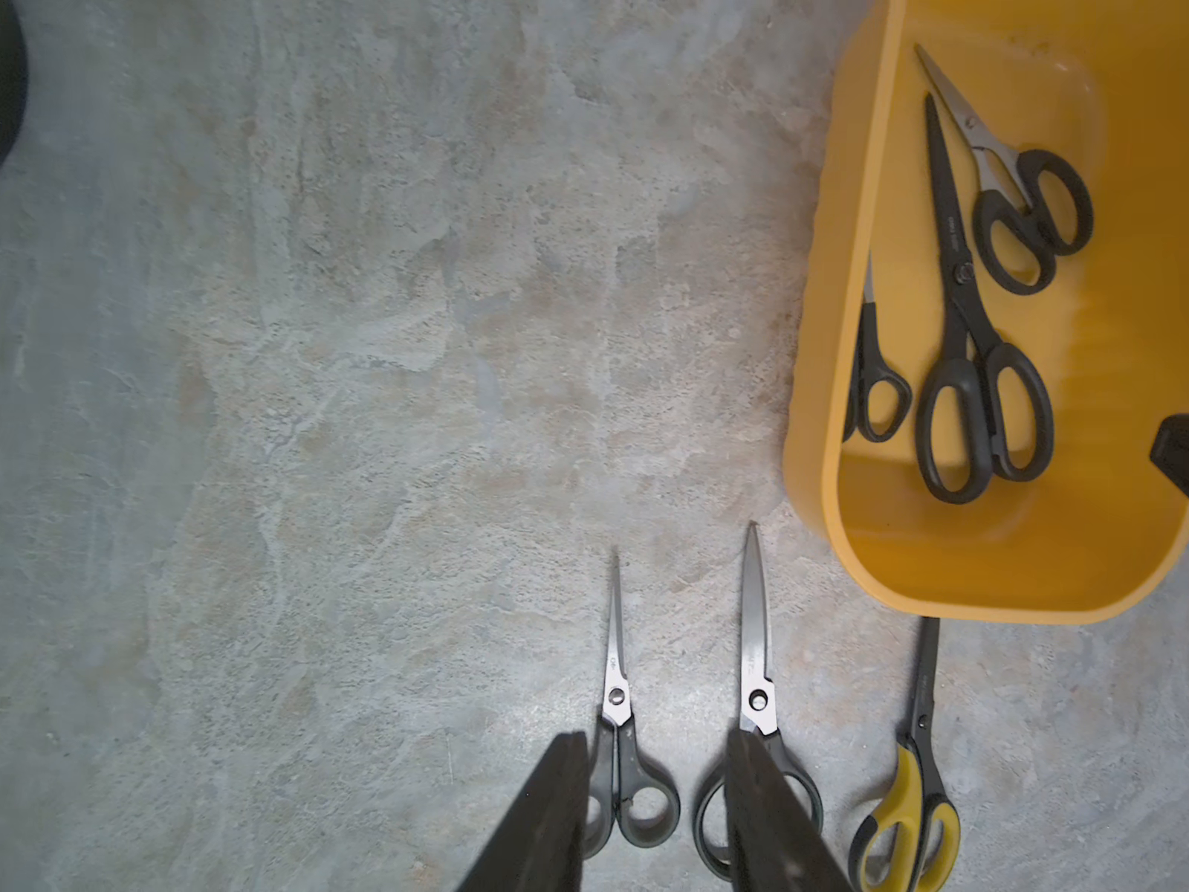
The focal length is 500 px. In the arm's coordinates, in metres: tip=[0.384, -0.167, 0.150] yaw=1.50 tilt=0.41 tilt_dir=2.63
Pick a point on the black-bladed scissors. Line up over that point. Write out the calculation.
Black-bladed scissors: at (959, 373)
Spot straight below the gripper: (610, 550)
Gap right in the image ≈ 0.164 m
Gap up in the image ≈ 0.075 m
Image right, in the arm's axes = (cos(yaw), sin(yaw)) = (cos(1.50), sin(1.50)) = (0.071, 0.997)
Image up, in the arm's axes = (-sin(yaw), cos(yaw)) = (-0.997, 0.071)
Move = gap right × image right + gap up × image up = 0.164 × (0.071, 0.997) + 0.075 × (-0.997, 0.071) = (-0.063, 0.169) m
New position = tip + move = (0.384, -0.167) + (-0.063, 0.169) = (0.321, 0.002) m
Distance to move = √((-0.063)² + 0.169²) = 0.180 m
Lined up to begin with (within 0.02 m)? 0.180 ≥ 0.02, so no
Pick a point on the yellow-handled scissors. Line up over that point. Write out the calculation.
Yellow-handled scissors: at (915, 809)
Spot straight below the gripper: (610, 550)
Gap right in the image ≈ 0.154 m
Gap up in the image ≈ -0.131 m
Image right, in the arm's axes = (cos(yaw), sin(yaw)) = (cos(1.50), sin(1.50)) = (0.071, 0.997)
Image up, in the arm's axes = (-sin(yaw), cos(yaw)) = (-0.997, 0.071)
Move = gap right × image right + gap up × image up = 0.154 × (0.071, 0.997) + (-0.131) × (-0.997, 0.071) = (0.142, 0.144) m
New position = tip + move = (0.384, -0.167) + (0.142, 0.144) = (0.526, -0.023) m
Distance to move = √(0.142² + 0.144²) = 0.202 m
Lined up to begin with (within 0.02 m)? 0.202 ≥ 0.02, so no
